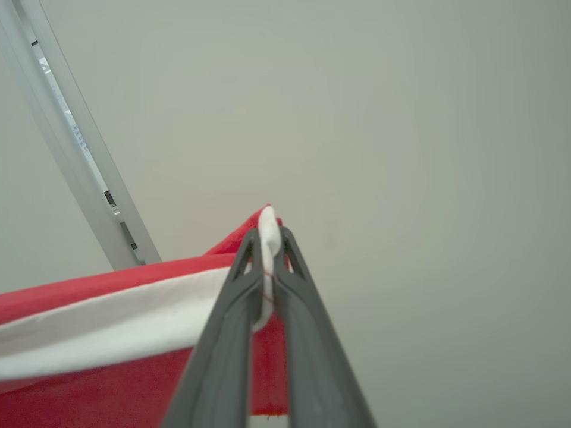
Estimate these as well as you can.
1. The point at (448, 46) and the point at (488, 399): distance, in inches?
22.4 inches
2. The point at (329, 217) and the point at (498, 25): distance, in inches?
13.5 inches
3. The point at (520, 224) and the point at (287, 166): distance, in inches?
14.0 inches
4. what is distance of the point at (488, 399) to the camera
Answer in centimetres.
52.0 centimetres
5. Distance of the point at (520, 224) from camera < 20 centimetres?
no
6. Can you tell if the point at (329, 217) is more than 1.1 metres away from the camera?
no
